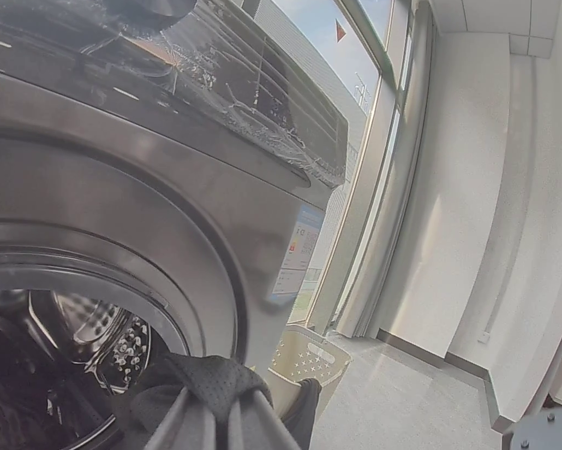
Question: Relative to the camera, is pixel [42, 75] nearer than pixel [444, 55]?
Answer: yep

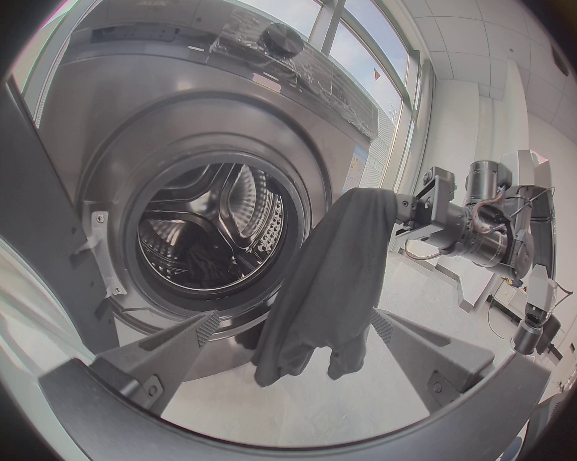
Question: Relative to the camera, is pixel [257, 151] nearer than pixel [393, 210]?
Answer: nope

